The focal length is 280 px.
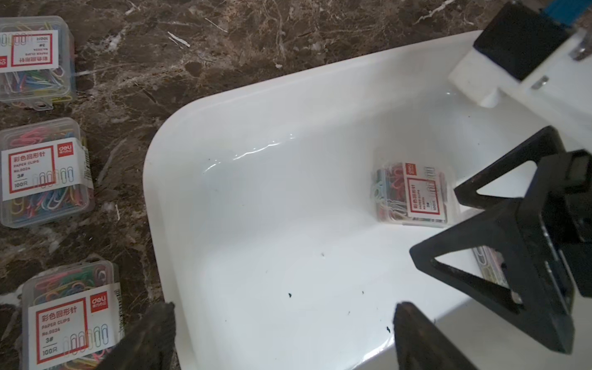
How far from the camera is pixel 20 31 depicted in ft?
0.681

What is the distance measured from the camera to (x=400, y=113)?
29.9 cm

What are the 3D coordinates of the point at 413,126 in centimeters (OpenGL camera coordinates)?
(12.3, 5.9, -29.8)

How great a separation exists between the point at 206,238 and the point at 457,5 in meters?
0.417

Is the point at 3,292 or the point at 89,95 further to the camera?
the point at 89,95

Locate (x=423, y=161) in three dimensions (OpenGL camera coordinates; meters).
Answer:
(0.129, 0.023, -0.290)

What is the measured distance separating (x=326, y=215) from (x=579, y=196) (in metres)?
0.158

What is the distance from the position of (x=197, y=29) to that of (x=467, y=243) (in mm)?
289

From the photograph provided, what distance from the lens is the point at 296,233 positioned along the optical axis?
0.244 metres

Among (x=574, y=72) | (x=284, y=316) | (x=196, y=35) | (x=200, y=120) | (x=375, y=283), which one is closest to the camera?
(x=574, y=72)

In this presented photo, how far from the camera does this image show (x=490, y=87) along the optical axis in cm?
15.3

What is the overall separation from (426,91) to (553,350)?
9.30 inches

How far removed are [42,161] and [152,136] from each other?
0.253ft

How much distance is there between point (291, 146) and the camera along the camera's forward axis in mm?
261

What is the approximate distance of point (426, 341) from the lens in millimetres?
81

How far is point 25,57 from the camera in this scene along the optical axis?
0.671ft

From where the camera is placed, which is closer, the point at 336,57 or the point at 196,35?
the point at 196,35

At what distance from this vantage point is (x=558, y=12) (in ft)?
0.443

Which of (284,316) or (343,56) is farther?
(343,56)

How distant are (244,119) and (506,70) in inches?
6.51

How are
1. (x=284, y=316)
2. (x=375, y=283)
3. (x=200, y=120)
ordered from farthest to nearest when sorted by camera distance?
(x=375, y=283) > (x=284, y=316) > (x=200, y=120)

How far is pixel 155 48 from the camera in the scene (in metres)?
0.258

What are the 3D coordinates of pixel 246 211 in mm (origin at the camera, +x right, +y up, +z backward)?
(-43, -20, -239)
